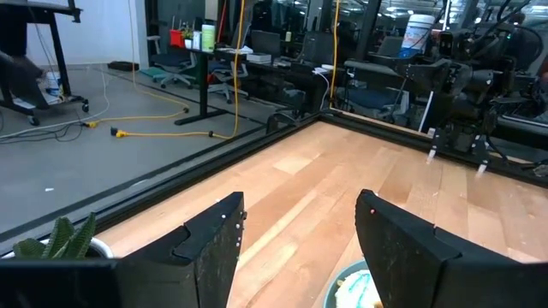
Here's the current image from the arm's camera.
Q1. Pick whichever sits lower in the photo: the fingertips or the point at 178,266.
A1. In the photo, the point at 178,266 appears lower than the fingertips.

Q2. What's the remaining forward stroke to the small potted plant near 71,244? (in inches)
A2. 2.0 in forward.

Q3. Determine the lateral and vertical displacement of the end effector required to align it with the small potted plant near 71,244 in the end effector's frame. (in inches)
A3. It's 5.6 in to the left and 2.3 in down in the gripper's frame.

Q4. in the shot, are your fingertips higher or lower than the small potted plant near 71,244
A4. The fingertips are higher in the shot.

